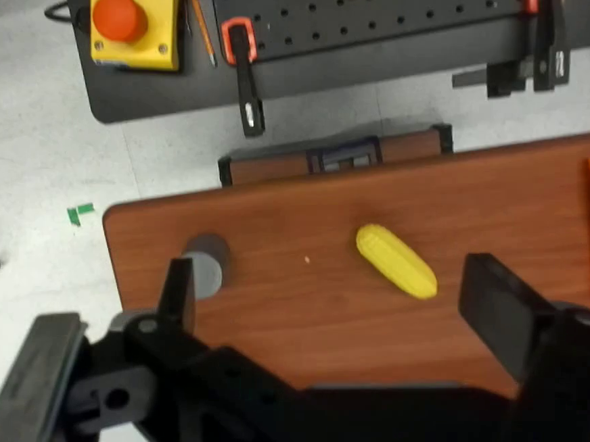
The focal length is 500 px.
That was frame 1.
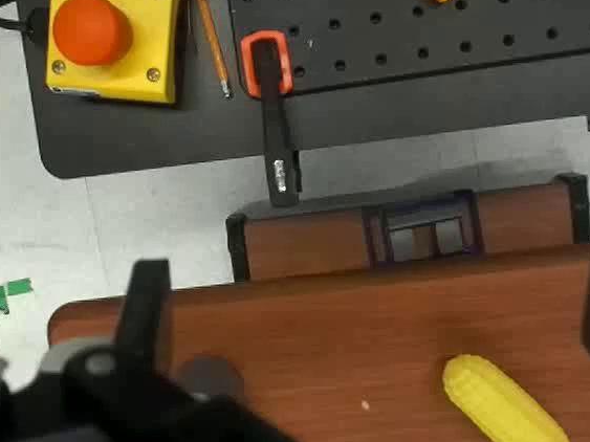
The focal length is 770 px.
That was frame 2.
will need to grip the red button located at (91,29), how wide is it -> 42 millimetres
